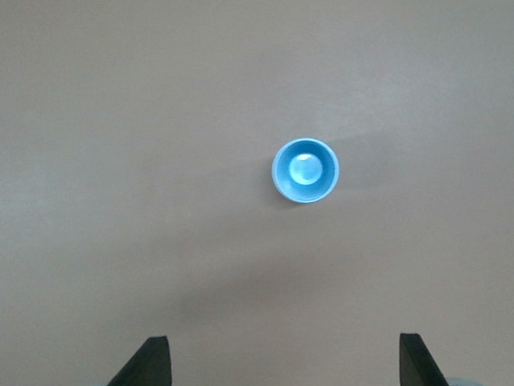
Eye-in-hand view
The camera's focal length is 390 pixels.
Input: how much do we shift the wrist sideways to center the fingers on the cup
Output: 0.006 metres right
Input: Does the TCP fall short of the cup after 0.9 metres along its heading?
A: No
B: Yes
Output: A
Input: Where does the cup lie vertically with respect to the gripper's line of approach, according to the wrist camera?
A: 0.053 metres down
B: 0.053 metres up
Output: B
